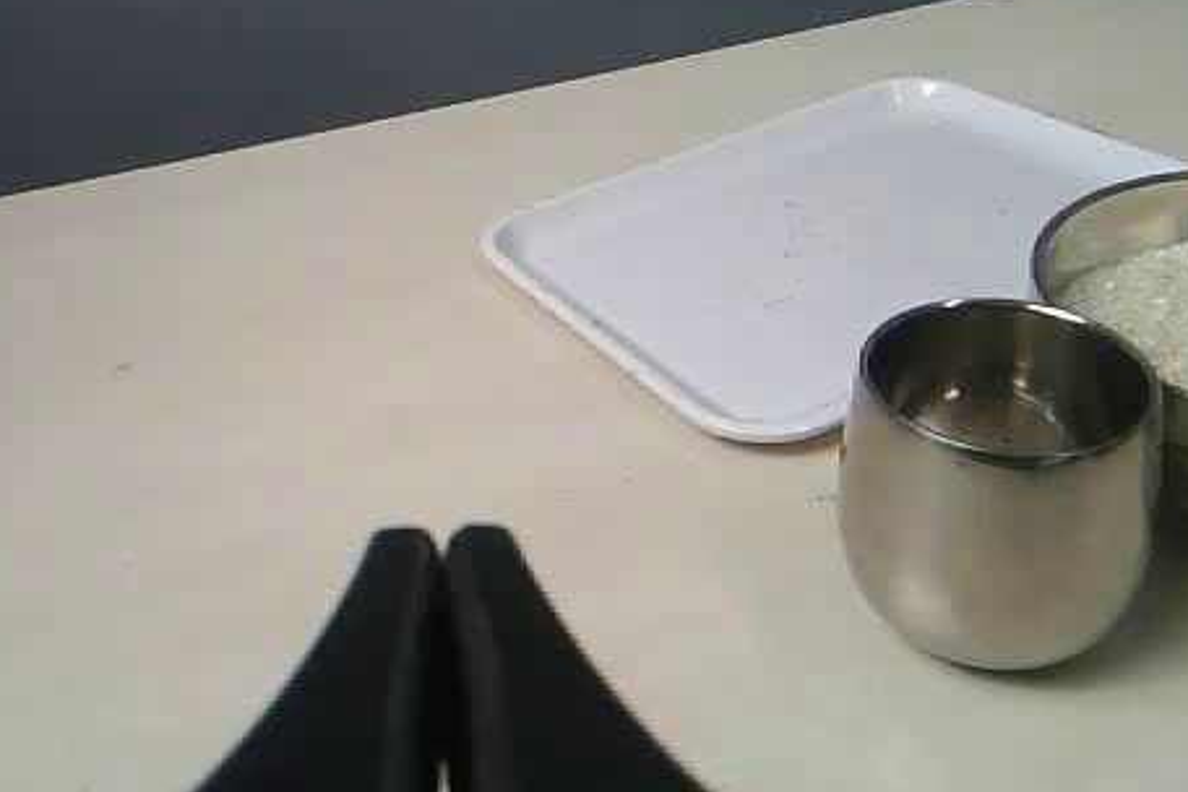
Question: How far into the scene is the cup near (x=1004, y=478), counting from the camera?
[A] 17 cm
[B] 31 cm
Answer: B

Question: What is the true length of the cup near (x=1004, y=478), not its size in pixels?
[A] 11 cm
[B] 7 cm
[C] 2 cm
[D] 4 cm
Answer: A

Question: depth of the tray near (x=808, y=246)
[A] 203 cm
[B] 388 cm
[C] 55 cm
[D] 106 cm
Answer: C

